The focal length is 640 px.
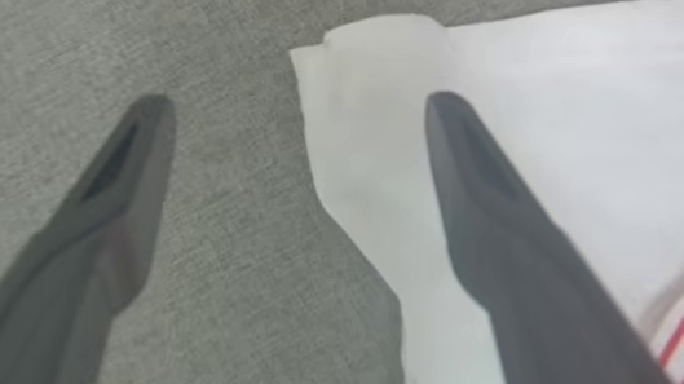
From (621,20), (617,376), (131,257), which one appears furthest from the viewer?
(621,20)

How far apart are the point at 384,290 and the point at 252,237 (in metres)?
0.039

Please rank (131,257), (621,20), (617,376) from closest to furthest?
(617,376), (131,257), (621,20)

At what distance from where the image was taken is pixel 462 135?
95 millimetres

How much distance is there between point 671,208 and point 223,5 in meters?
0.137

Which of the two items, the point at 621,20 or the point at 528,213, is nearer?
the point at 528,213

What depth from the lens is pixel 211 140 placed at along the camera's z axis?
0.177 m

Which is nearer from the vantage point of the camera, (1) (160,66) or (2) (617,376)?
(2) (617,376)

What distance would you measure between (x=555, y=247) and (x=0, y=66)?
6.36 inches

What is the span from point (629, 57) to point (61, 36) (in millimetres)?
158

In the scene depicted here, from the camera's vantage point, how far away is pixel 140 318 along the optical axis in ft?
0.604

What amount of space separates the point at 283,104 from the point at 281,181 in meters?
0.022

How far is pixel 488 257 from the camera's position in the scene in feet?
0.271

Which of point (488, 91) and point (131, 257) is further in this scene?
point (488, 91)

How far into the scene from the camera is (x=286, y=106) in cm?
17.6

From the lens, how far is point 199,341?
0.186 m

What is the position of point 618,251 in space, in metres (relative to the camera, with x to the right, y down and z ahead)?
(0.077, 0.016, 0.183)

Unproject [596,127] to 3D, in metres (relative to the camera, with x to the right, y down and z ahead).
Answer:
(0.070, -0.018, 0.176)

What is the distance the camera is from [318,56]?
0.172 metres

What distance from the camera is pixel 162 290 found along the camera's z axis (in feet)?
0.601

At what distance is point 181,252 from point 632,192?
0.126 meters

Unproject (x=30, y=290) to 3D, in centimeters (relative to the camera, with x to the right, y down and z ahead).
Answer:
(-3.5, 1.1, 7.3)

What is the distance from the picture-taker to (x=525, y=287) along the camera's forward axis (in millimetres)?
75
